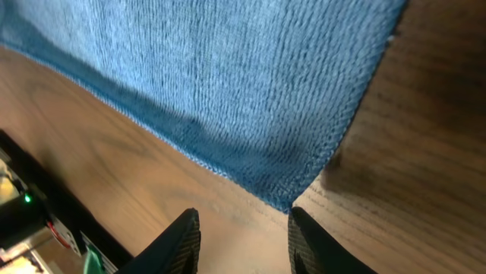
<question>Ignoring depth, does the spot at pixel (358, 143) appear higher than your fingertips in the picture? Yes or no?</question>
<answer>yes</answer>
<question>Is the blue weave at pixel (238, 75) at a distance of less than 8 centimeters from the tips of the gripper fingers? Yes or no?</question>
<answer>yes</answer>
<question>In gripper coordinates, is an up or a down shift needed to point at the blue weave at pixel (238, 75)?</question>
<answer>up</answer>
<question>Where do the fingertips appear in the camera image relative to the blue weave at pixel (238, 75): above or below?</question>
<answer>below</answer>
